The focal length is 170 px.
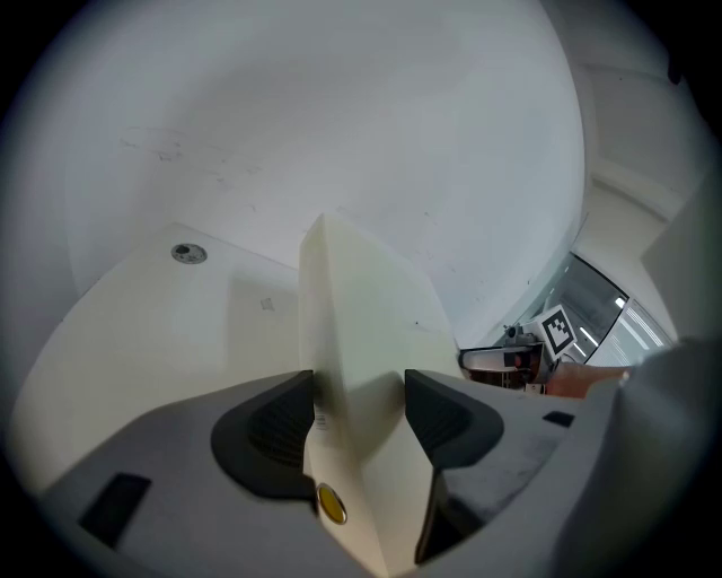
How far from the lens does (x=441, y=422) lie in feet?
0.190

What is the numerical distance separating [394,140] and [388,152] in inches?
1.28

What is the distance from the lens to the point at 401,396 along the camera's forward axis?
0.100m

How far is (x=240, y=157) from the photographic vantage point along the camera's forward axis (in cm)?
24.1

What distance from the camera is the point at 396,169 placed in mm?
355

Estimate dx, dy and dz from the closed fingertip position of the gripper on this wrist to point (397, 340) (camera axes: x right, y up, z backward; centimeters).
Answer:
(1.7, 1.7, -0.6)

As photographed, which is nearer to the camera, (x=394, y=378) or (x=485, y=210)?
(x=394, y=378)

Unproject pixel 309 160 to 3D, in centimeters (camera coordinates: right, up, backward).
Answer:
(-10.6, 26.2, -29.2)

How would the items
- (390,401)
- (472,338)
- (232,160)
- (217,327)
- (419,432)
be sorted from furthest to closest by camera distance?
1. (472,338)
2. (232,160)
3. (217,327)
4. (390,401)
5. (419,432)

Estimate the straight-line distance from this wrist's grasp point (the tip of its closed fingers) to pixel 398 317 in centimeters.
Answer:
4.0

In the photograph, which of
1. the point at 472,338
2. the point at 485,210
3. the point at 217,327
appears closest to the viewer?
the point at 217,327

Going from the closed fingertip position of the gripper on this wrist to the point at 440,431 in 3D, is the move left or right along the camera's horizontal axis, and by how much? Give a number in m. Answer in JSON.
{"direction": "right", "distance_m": 0.027}

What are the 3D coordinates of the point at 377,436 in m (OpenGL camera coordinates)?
(0.009, -0.085, -0.079)

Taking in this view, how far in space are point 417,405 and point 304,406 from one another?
6.0cm

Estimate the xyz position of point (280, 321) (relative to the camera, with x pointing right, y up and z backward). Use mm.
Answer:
(-137, -54, -267)

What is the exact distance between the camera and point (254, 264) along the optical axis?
337mm

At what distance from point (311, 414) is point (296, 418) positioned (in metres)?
0.019

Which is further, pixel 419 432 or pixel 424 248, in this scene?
pixel 424 248

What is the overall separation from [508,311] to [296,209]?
5.825 feet

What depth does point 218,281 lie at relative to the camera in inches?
9.57

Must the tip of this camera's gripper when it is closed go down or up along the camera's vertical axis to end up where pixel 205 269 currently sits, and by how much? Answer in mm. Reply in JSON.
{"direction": "up", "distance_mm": 89}

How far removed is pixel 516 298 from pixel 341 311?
1.718m

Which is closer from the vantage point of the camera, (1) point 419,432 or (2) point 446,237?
(1) point 419,432

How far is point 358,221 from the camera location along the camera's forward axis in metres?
0.408

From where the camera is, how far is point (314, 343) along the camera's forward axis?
10.4 cm

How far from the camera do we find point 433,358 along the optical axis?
13.4cm

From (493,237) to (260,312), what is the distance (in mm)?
852
